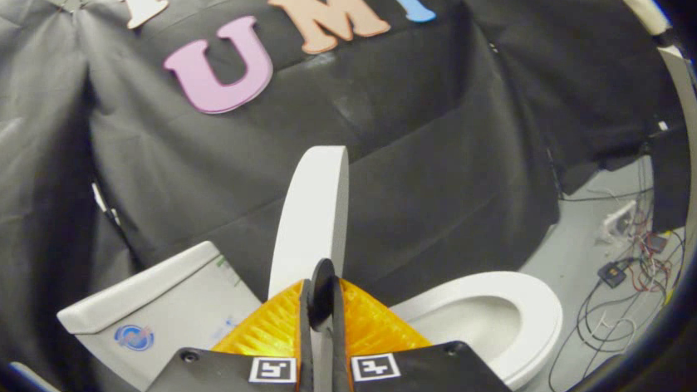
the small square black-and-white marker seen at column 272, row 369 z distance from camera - 64 millimetres
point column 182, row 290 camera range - 274 millimetres
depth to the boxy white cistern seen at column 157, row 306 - 220 millimetres
